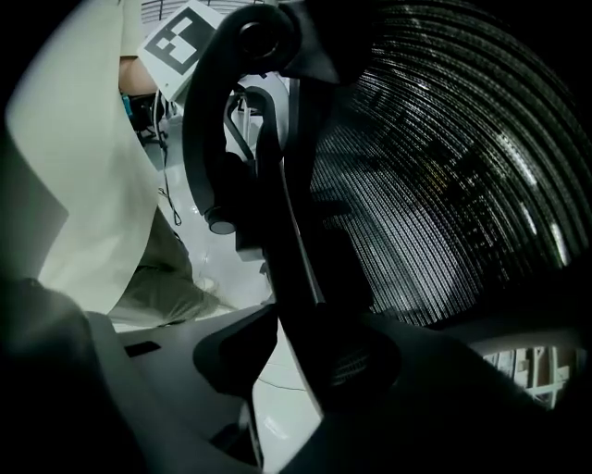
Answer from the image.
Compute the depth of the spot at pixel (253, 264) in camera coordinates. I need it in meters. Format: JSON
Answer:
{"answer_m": 1.049}
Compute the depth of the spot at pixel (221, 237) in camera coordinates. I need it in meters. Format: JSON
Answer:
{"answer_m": 1.091}
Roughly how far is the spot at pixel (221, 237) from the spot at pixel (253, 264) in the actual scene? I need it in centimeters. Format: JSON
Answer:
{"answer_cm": 36.7}
